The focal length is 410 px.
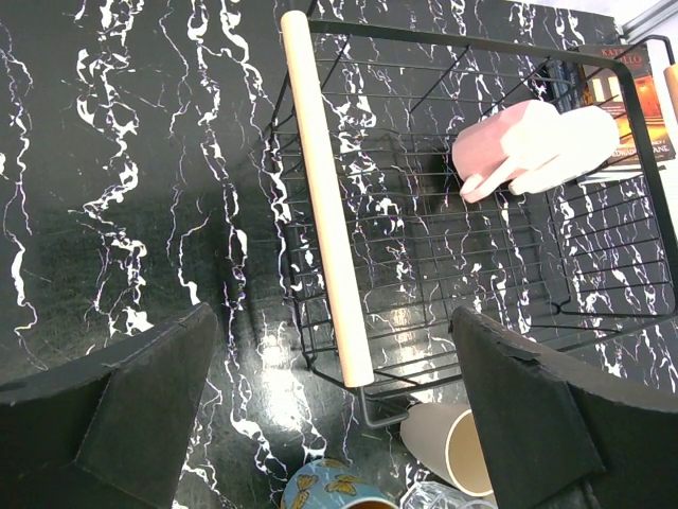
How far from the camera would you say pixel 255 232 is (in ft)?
1.46

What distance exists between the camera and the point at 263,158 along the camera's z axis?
1.521 feet

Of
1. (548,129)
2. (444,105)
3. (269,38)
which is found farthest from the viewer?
(444,105)

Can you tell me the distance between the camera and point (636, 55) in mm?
660

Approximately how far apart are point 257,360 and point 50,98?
32.5 centimetres

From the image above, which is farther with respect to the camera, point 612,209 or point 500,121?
point 612,209

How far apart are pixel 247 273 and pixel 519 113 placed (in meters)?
0.34

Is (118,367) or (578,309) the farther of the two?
(578,309)

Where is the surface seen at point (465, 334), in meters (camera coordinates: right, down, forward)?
(0.042, 0.025, 0.137)

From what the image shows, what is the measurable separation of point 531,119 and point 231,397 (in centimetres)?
42.5

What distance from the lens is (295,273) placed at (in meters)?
0.46

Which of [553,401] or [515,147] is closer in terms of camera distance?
[553,401]

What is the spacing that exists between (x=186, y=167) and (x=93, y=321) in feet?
0.58

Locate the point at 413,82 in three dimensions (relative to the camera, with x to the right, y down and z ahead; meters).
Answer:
(0.100, -0.241, 0.562)

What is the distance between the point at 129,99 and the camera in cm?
42.0

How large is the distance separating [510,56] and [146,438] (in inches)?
28.59

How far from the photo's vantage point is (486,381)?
0.389ft

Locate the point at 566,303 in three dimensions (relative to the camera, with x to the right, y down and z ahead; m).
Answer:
(0.331, 0.067, 0.601)

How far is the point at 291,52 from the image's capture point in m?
0.27

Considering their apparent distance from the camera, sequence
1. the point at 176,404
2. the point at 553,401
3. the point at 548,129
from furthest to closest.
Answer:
1. the point at 548,129
2. the point at 176,404
3. the point at 553,401

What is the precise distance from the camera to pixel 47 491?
0.217 feet

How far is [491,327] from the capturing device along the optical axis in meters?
0.12

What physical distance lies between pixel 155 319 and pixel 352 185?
26.4 centimetres
